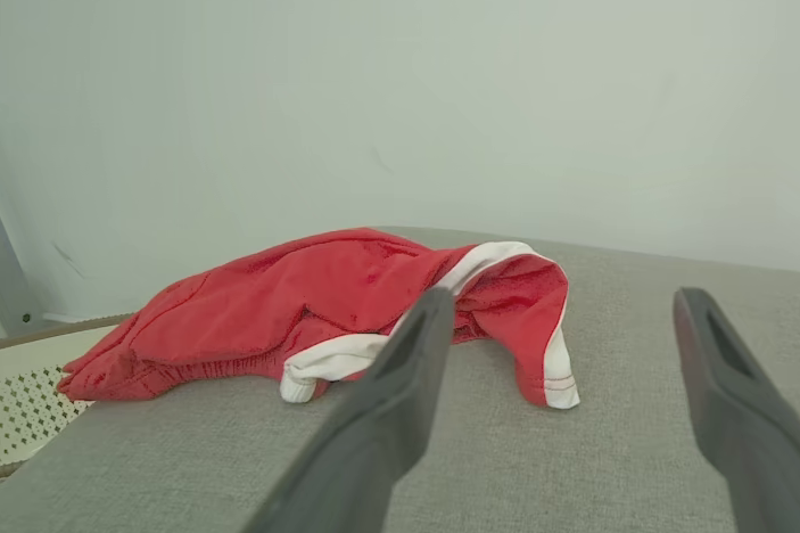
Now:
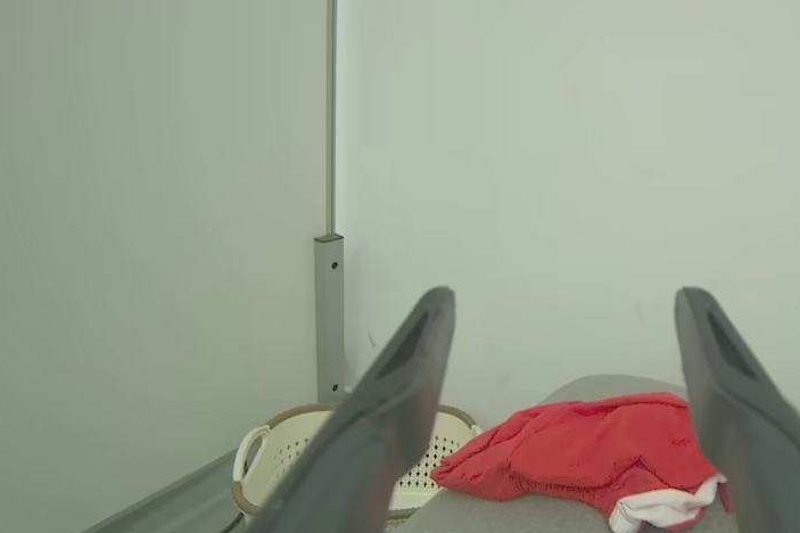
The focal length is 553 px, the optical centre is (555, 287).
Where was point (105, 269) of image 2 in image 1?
out of view
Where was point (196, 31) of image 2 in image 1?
out of view
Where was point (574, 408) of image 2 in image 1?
[229, 268]
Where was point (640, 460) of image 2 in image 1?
[306, 309]
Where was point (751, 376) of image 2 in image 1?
on the gripper
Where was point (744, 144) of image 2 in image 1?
out of view
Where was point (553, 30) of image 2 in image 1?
out of view
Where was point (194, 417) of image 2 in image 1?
out of view
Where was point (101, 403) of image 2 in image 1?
out of view
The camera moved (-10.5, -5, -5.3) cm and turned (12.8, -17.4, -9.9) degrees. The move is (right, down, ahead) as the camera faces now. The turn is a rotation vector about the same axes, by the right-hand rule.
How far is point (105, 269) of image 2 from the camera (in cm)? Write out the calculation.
Same point in image 1: out of view, so can't triangulate
Depth ≈ 57.8 cm
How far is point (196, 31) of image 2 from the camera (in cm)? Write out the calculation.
Same point in image 1: out of view, so can't triangulate
Depth ≈ 60.5 cm
